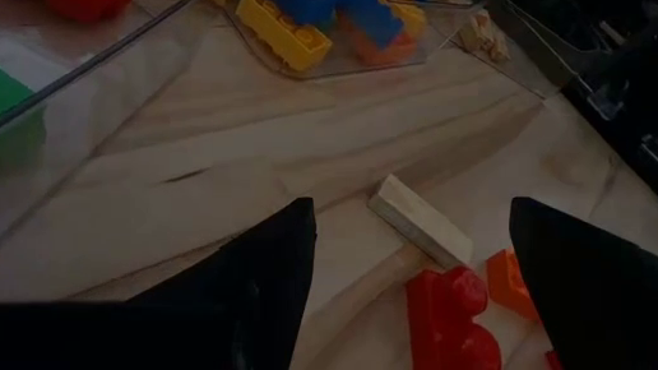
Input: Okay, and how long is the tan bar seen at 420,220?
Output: 8.1 cm
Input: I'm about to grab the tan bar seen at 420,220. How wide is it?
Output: 2.9 cm
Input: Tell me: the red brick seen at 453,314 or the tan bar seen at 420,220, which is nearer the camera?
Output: the red brick
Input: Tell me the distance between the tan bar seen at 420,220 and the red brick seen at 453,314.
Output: 6.9 cm
